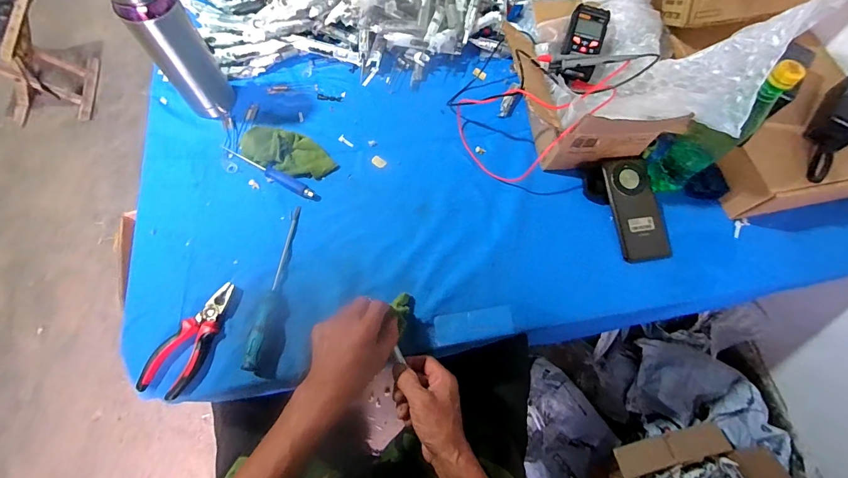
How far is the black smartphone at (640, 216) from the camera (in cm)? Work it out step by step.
Opposite edges: (623, 158), (650, 261)
Actual size across the view ≈ 17.0 cm
Apparent size = √((650 - 623)² + (261 - 158)²) = 106 px
Focal length ≈ 360 px
Distance from the camera = focal length · actual size / apparent size = 360 · 17.0 / 106 = 57.7 cm
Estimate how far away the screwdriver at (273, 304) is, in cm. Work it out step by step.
Opposite edges: (300, 207), (253, 374)
Actual size across the view ≈ 25.0 cm
Apparent size = √((300 - 253)² + (374 - 207)²) = 173 px
Distance from the camera = focal length · actual size / apparent size = 360 · 25.0 / 173 = 52.0 cm
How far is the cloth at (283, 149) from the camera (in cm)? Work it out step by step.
Opposite edges: (242, 135), (338, 169)
Actual size across the view ≈ 17.0 cm
Apparent size = √((338 - 242)² + (169 - 135)²) = 102 px
Distance from the camera = focal length · actual size / apparent size = 360 · 17.0 / 102 = 60.0 cm
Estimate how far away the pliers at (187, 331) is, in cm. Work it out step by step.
Opposite edges: (229, 281), (140, 392)
Actual size across the view ≈ 19.3 cm
Apparent size = √((229 - 140)² + (392 - 281)²) = 142 px
Distance from the camera = focal length · actual size / apparent size = 360 · 19.3 / 142 = 48.9 cm
